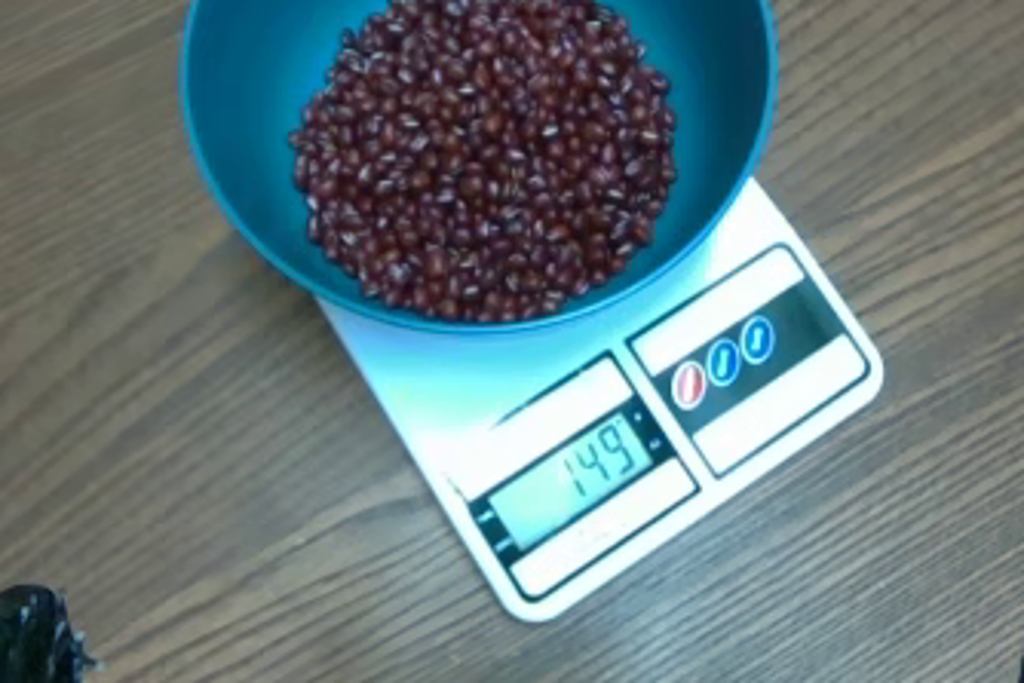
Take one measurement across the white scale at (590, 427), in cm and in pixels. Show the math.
True size ≈ 15.2 cm
Edges: (425, 472), (796, 233)
Size in pixels = √((796 − 425)² + (472 − 233)²) = 441 px
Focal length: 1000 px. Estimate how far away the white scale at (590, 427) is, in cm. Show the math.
Depth = focal length × true size / size in pixels = 1000 × 15.2 / 441 = 34.5 cm
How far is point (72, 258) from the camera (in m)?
0.368
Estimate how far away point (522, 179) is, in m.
0.320
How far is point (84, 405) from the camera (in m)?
0.350
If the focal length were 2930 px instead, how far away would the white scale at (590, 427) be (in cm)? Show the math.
Depth = focal length × true size / size in pixels = 2930 × 15.2 / 441 = 101.0 cm
